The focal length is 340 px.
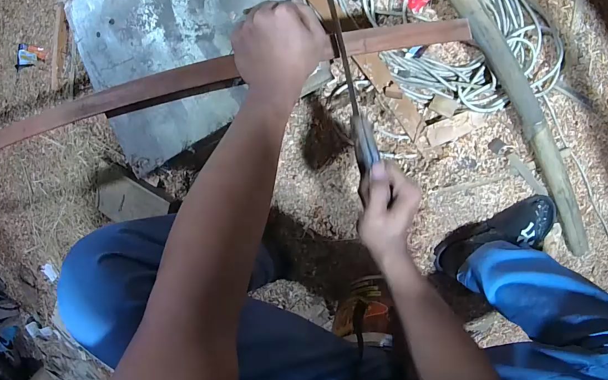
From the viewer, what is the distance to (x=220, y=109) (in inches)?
16.49

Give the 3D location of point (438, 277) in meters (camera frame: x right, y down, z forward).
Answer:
(0.278, 0.191, 0.665)

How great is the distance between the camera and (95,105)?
0.40 metres

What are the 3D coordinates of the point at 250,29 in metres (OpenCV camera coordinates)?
(-0.060, -0.173, 0.340)

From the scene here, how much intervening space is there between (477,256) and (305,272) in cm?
33.8

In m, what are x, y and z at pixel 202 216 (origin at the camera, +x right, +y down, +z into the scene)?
(-0.075, 0.021, 0.246)

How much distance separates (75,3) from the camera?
37.2 centimetres

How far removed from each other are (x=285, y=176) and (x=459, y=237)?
36.6 cm

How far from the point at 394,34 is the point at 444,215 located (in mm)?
390

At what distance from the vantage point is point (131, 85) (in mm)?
391

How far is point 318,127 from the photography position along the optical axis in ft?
1.98

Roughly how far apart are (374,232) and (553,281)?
0.32m

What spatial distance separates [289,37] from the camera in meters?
0.34

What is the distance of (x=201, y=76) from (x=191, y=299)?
0.939 feet

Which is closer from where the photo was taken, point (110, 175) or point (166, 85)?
point (166, 85)

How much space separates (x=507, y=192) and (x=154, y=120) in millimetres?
639

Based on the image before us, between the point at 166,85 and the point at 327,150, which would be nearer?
the point at 166,85

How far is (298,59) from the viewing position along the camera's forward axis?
350 millimetres

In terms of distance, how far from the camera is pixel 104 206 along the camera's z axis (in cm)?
69.9

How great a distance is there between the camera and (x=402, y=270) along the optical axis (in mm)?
389
